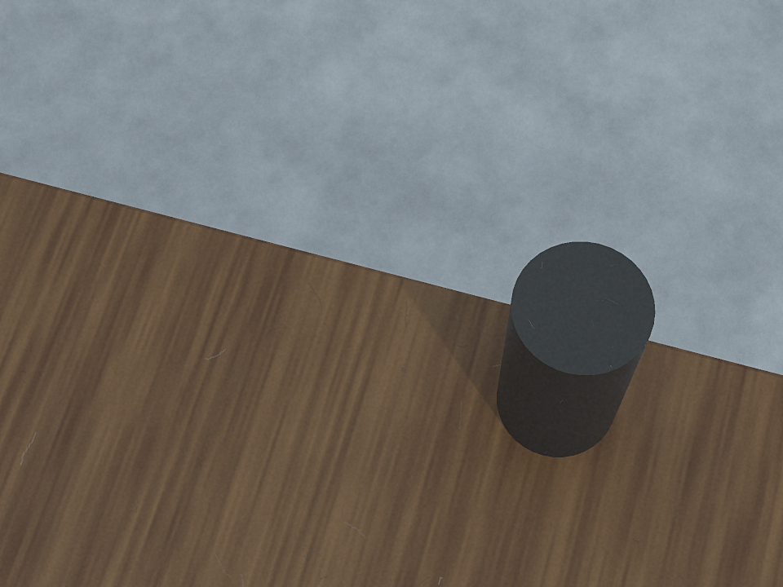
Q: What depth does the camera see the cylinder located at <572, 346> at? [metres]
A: 0.402 meters
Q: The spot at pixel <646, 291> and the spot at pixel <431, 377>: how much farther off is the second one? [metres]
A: 0.085 meters
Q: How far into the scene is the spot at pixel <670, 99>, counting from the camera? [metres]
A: 1.488 meters
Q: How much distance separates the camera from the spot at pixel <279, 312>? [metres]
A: 0.503 meters
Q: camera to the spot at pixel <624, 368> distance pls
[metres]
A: 0.403 meters
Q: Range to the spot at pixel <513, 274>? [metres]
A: 1.418 meters
